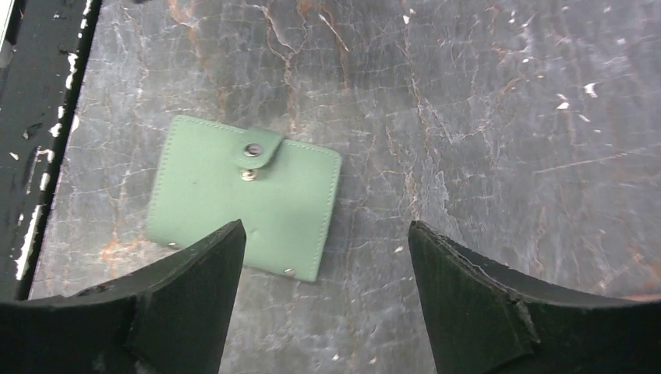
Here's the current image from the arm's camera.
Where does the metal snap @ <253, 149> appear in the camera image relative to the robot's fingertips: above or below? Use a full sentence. The metal snap @ <253, 149> appears above the robot's fingertips in the camera image.
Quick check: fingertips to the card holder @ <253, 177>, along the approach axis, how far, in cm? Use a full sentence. The axial distance from the jaws to the card holder @ <253, 177> is 4.8 centimetres.
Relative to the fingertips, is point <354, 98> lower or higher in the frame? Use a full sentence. Point <354, 98> is higher in the frame.
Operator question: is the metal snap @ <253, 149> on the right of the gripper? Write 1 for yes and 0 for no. 0
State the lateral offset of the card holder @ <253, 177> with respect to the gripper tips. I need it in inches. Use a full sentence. I need to move sideways to line up with the card holder @ <253, 177>, and the move is 1.7 inches to the left.
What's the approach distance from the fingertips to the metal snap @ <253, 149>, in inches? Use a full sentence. Looking down the gripper's axis, the fingertips are behind the metal snap @ <253, 149> by 2.2 inches.
